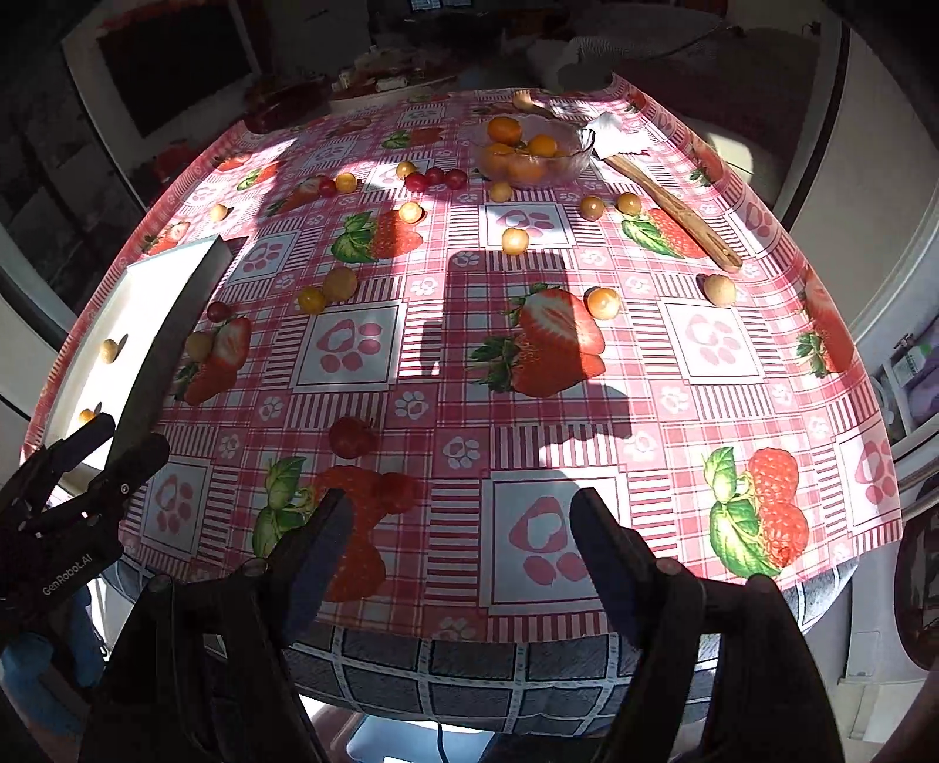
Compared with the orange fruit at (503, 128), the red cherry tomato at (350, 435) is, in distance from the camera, closer.
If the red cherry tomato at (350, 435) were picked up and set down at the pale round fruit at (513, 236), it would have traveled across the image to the right.
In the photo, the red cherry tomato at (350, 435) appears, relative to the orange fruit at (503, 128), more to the left.
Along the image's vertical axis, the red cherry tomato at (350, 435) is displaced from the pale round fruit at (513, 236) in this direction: down.
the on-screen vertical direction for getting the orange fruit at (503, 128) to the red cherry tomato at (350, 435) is down
